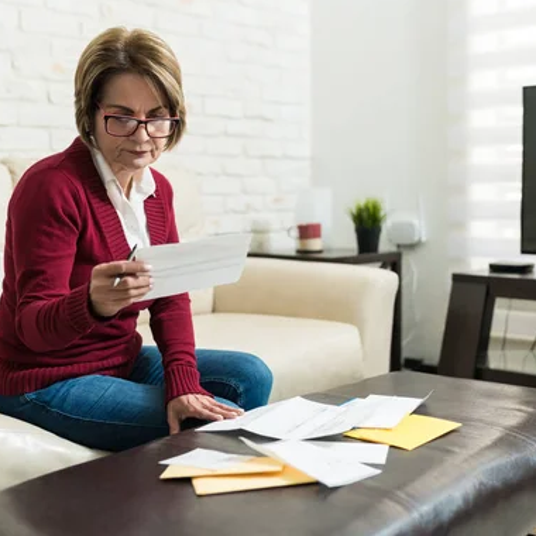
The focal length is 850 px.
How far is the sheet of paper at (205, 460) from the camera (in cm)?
115.3
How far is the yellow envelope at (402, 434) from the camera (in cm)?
129.1
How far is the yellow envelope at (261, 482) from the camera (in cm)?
107.6
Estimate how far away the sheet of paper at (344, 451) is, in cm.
119.2
